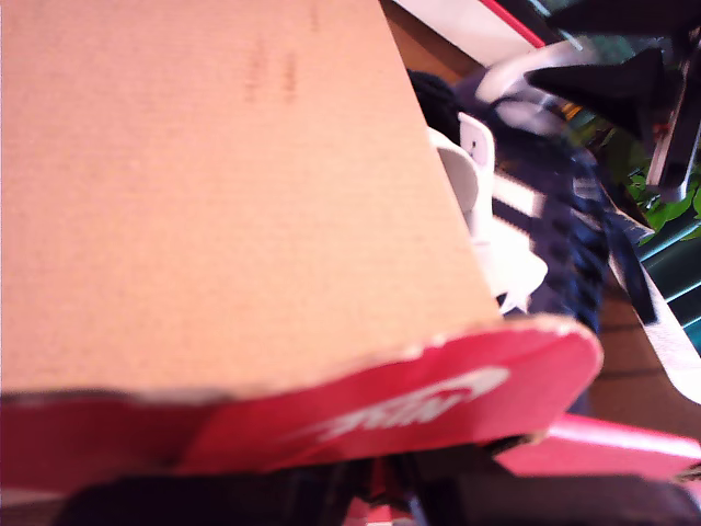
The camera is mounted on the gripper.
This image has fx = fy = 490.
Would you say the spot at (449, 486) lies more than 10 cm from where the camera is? no
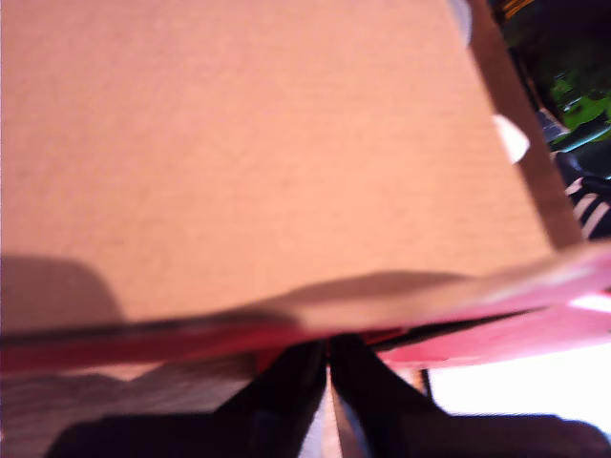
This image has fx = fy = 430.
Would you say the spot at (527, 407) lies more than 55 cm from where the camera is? no
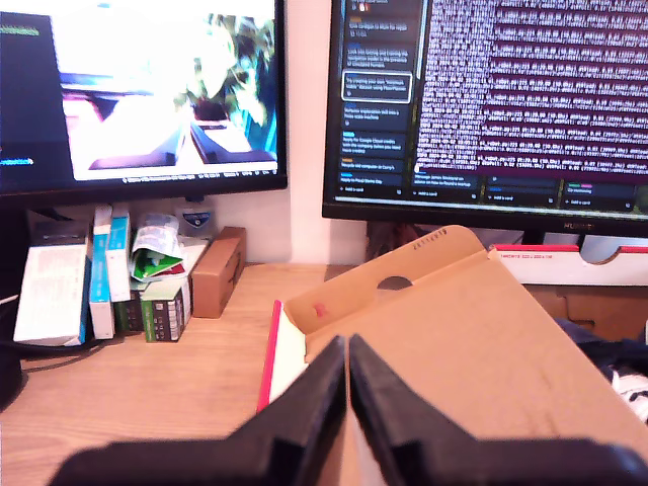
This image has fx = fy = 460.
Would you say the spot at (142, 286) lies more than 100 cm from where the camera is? no
